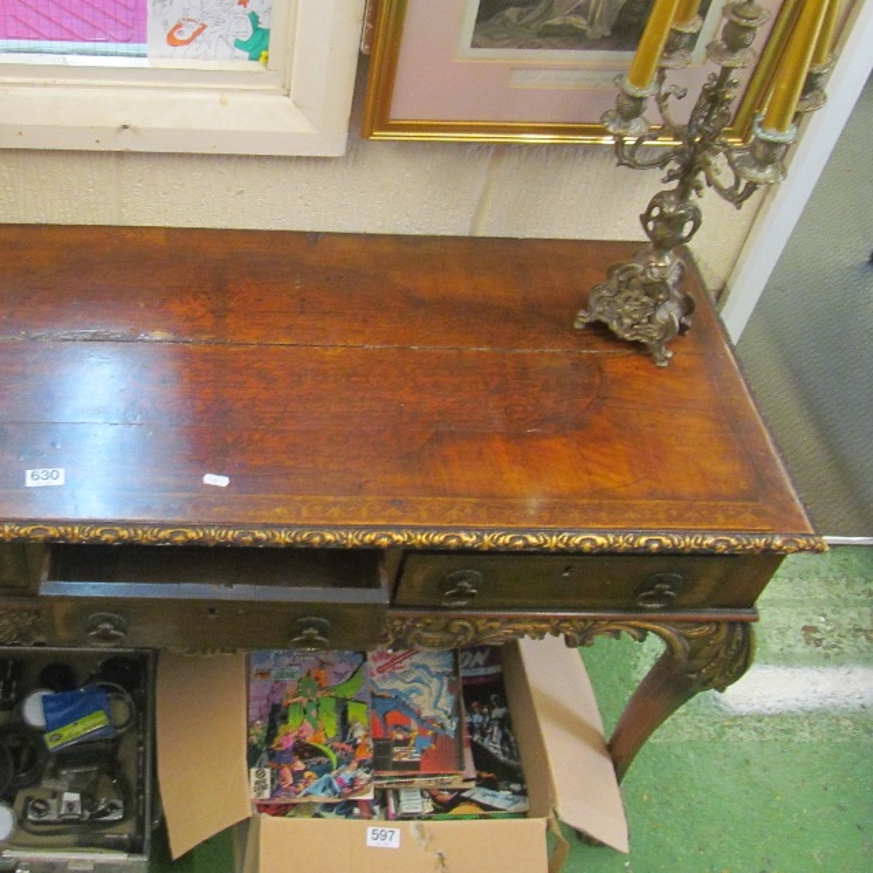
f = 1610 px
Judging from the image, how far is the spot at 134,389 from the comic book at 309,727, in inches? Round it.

24 inches.

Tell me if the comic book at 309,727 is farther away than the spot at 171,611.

Yes.

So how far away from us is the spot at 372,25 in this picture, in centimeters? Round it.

196 centimeters.

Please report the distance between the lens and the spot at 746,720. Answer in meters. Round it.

2.41 meters.

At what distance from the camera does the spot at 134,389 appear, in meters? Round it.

1.90 meters.

